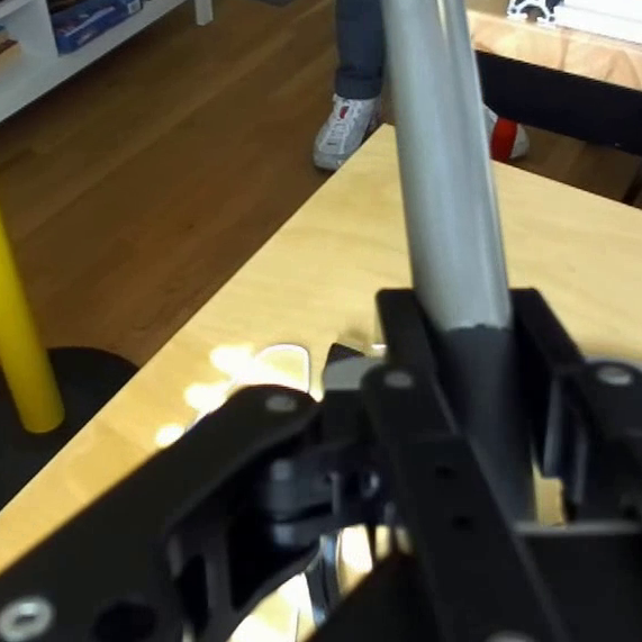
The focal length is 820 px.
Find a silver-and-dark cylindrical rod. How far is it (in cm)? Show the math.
Position in the image: (446, 179)
Edges: (403, 192), (491, 181)
Apparent size = sqrt((491 - 403)**2 + (192 - 181)**2) = 89 px
Physical size ~ 1.7 cm
Depth = focal length * physical size / apparent size = 820 * 1.7 / 89 = 15.7 cm
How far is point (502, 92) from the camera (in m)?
0.65
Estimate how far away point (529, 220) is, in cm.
53.6
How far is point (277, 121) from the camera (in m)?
2.00
